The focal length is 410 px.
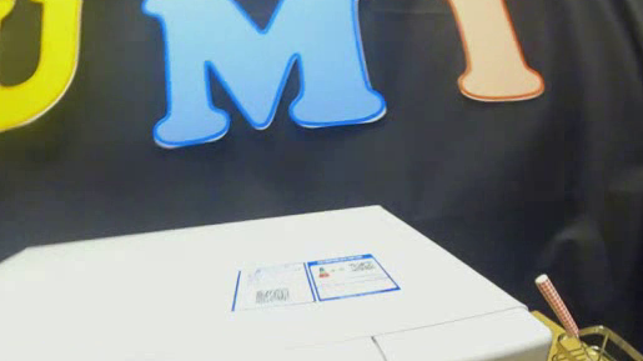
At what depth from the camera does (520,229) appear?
2.056 feet

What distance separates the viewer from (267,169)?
22.59 inches

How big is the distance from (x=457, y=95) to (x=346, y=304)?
1.717 feet

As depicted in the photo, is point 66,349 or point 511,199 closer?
point 66,349

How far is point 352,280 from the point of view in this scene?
0.683ft

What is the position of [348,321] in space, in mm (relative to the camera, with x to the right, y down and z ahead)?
(12, 69, 165)

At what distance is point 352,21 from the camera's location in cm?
58.7

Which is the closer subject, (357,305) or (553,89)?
(357,305)

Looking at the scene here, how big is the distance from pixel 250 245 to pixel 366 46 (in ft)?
1.430

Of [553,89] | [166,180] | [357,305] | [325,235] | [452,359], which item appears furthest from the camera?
[553,89]

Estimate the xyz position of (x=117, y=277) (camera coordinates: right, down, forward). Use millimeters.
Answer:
(-134, 69, 238)

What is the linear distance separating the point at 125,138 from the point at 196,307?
0.440 metres

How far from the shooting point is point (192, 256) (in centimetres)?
27.1

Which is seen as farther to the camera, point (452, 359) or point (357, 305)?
point (357, 305)

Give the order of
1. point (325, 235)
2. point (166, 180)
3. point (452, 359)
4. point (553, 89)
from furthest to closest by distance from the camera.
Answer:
point (553, 89) > point (166, 180) > point (325, 235) > point (452, 359)

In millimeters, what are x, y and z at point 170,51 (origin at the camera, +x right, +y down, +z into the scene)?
(-217, -225, 548)

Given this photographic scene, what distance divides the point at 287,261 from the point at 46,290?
0.168m

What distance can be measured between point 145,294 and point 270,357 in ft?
0.347

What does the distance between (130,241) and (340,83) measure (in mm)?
393

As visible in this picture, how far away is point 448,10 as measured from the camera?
1.994 feet

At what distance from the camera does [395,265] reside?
225mm

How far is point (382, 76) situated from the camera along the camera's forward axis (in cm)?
59.5

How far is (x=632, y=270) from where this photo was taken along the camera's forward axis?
0.586 m
